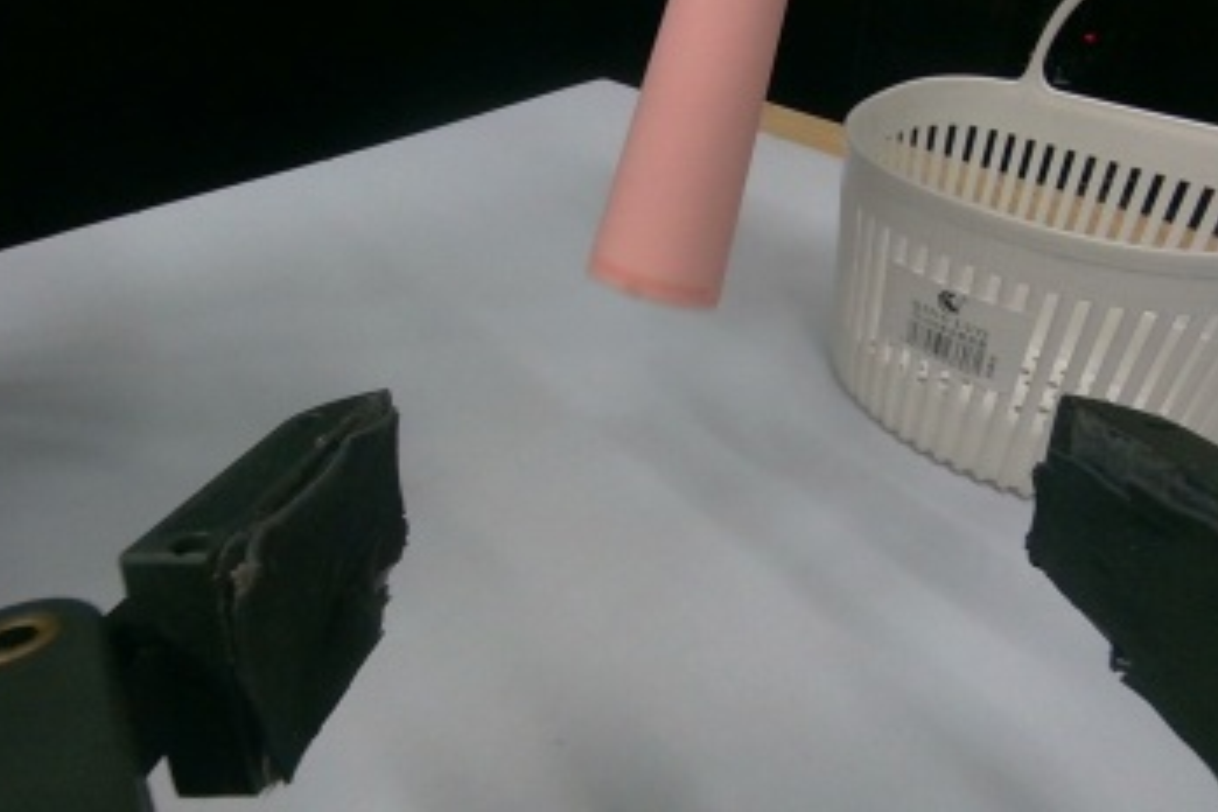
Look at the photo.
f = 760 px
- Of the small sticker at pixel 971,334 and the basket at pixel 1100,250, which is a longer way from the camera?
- the small sticker
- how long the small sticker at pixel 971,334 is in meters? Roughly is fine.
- approx. 0.05 m
